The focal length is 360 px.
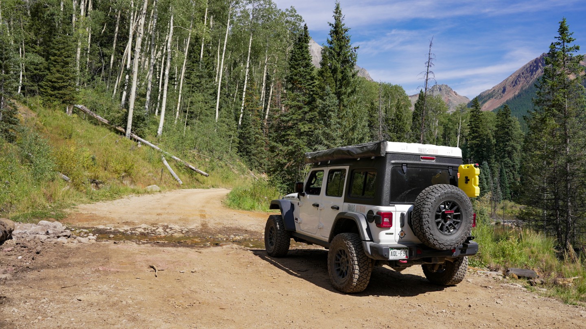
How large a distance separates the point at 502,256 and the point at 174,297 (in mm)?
7378

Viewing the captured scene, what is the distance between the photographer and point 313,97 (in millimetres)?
25531

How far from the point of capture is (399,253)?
203 inches

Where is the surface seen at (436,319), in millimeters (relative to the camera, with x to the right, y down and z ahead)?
(1858, 2019, 4645)

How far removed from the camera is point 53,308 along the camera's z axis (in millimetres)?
4109

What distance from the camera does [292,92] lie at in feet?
93.2

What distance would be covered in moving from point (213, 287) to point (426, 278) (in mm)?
4051

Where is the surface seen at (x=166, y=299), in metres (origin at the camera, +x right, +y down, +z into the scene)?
(-1.70, 1.82, 4.80)

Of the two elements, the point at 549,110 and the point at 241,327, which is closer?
the point at 241,327

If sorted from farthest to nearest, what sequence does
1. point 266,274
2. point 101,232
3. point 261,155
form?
1. point 261,155
2. point 101,232
3. point 266,274

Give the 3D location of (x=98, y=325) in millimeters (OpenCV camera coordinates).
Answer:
(-2056, 1700, 3783)

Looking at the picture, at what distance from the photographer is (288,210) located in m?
7.91

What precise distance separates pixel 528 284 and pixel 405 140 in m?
52.8

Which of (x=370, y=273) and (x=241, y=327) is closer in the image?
(x=241, y=327)

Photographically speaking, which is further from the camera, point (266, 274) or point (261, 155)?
point (261, 155)

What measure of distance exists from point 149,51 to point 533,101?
40631 millimetres

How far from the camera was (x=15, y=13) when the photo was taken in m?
23.6

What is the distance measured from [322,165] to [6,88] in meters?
13.8

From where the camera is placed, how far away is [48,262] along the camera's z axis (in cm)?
604

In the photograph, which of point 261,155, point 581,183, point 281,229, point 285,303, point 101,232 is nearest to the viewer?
point 285,303

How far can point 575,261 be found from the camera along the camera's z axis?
7656 mm

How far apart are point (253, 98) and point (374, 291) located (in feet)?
147

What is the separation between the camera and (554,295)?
594 centimetres
